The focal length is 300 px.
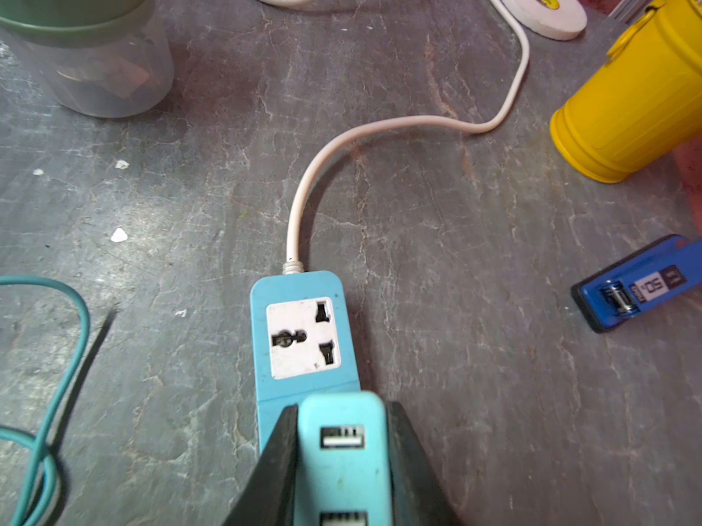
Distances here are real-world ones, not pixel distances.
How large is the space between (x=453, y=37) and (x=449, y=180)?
18.8cm

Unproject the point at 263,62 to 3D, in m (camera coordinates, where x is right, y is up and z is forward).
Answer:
(-0.075, 0.159, 0.247)

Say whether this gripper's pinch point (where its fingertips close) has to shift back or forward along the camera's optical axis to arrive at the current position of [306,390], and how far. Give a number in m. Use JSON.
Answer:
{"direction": "forward", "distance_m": 0.041}

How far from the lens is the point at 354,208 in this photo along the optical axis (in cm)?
21.7

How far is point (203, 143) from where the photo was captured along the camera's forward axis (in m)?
0.207

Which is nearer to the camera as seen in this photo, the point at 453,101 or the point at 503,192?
the point at 503,192

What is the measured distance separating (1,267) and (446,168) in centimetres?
29.6

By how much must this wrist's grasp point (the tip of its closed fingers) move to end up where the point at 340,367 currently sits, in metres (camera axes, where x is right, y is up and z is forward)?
(-0.004, 0.001, 0.049)

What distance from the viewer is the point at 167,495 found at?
0.451ft

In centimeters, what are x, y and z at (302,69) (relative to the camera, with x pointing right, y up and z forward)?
(-4.3, 15.9, 25.6)

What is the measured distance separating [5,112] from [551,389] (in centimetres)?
39.5

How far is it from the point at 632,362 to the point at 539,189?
0.144 metres

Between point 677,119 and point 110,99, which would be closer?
point 110,99

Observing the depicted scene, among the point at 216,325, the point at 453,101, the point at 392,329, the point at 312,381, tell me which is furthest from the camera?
the point at 453,101

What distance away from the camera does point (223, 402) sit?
15.5cm

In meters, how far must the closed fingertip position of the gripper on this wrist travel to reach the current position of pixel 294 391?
0.047

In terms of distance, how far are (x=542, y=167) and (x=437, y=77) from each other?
130 millimetres

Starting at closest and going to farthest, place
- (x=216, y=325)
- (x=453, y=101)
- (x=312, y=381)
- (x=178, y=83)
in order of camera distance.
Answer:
(x=312, y=381)
(x=216, y=325)
(x=178, y=83)
(x=453, y=101)

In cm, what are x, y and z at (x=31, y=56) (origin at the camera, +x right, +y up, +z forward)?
(-17.6, 10.6, 15.6)

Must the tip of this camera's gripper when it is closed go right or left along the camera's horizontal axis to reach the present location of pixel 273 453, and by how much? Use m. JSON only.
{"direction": "left", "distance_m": 0.017}

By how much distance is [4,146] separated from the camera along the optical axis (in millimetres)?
175

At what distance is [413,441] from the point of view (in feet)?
0.245

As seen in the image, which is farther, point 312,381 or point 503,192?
point 503,192

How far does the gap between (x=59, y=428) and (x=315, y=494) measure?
0.151 metres

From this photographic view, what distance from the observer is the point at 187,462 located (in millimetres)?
143

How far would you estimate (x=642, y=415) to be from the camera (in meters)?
0.210

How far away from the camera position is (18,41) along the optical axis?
5.83 inches
